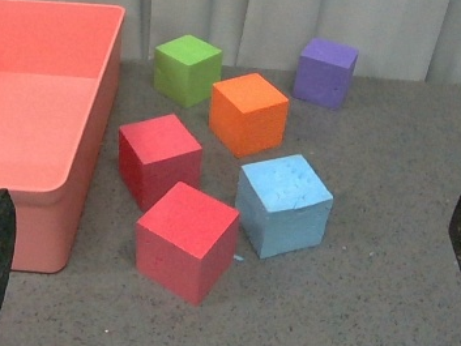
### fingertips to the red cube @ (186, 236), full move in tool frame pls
Left by 0.5 centimetres, down by 20.4 centimetres, forward by 21.4 centimetres.

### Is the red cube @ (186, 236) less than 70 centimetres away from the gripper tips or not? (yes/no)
Yes.

